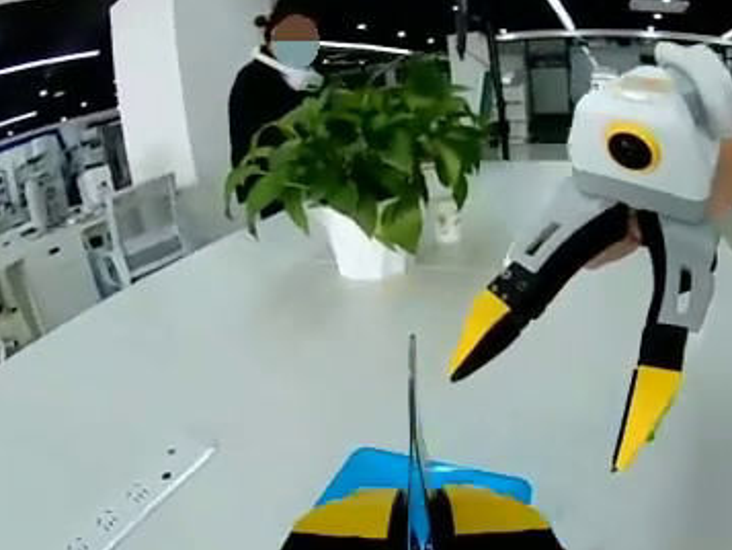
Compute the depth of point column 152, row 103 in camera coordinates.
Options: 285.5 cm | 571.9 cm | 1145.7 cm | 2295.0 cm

285.5 cm

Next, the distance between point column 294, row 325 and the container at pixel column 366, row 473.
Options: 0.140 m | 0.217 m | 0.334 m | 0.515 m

0.334 m

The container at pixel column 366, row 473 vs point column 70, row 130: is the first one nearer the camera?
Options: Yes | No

Yes

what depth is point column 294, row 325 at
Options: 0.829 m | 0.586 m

0.586 m

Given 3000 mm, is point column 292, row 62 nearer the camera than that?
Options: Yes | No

Yes

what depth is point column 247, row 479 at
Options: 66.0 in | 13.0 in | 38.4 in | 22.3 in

13.0 in

